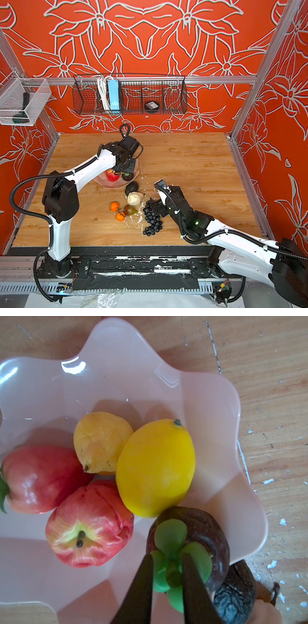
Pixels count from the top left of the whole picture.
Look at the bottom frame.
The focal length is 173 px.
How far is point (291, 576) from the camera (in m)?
0.183
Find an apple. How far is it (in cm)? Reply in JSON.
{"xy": [89, 527], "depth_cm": 13.1}
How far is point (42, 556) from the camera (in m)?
0.177
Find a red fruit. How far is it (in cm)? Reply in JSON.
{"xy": [38, 479], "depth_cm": 14.4}
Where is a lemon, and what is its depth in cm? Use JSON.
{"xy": [155, 468], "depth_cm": 12.1}
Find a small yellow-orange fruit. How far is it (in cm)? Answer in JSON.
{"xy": [102, 441], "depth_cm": 14.3}
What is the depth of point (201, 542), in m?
0.098
